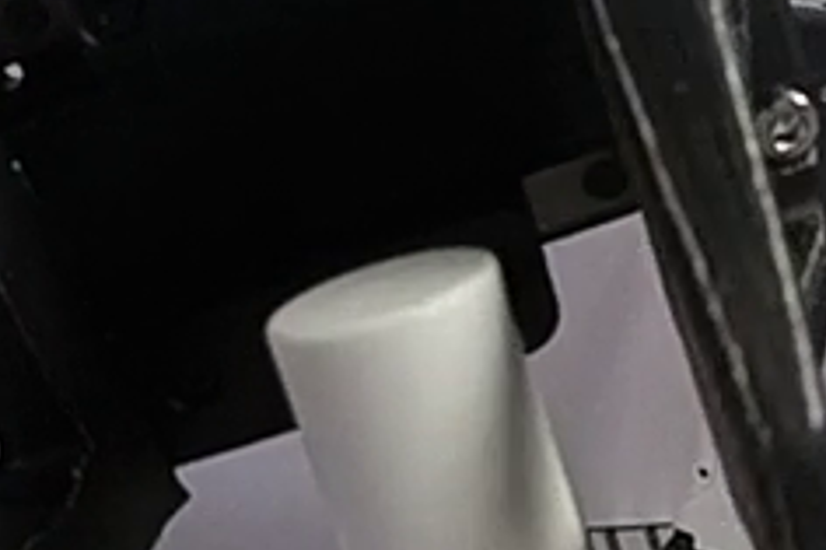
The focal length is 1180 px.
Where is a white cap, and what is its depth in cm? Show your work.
Position in the image: (404, 366)
Opposite edges: (341, 537), (560, 464)
Apparent span = √((560 - 341)² + (537 - 464)²) = 231 px
Actual span ≈ 1.5 cm
Depth = focal length · actual span / apparent span = 1180 · 1.5 / 231 = 7.7 cm
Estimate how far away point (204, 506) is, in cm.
76.3
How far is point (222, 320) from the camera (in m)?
0.138
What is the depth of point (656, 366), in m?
0.802
